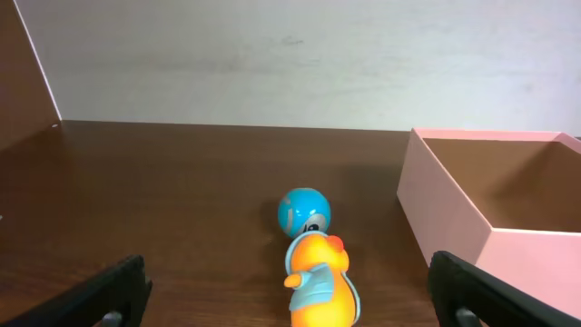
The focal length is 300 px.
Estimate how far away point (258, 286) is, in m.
0.290
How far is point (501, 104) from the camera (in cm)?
58.3
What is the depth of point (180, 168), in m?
0.483
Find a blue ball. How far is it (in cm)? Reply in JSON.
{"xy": [303, 207], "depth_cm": 31.4}
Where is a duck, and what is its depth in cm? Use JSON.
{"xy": [325, 302], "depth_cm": 22.2}
